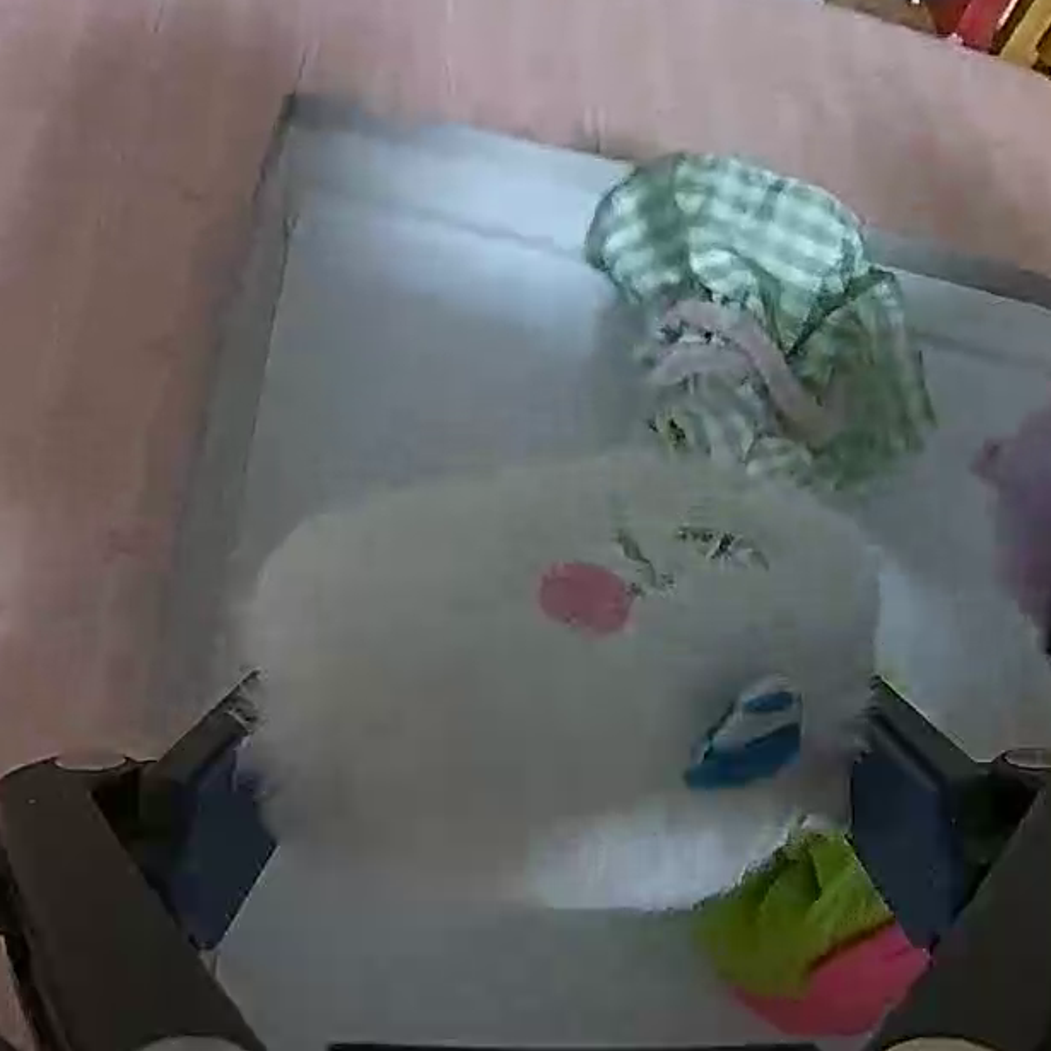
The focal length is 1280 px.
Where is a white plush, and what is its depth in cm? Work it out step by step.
Pixel: (499, 669)
Opposite edges: (262, 680), (870, 680)
Size in pixels = 870 - 262 = 608 px
True size ≈ 6.3 cm
Distance from the camera = focal length · true size / size in pixels = 1280 · 6.3 / 608 = 13.3 cm
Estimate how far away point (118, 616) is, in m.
0.230
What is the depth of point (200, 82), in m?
0.321
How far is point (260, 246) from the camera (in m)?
0.266
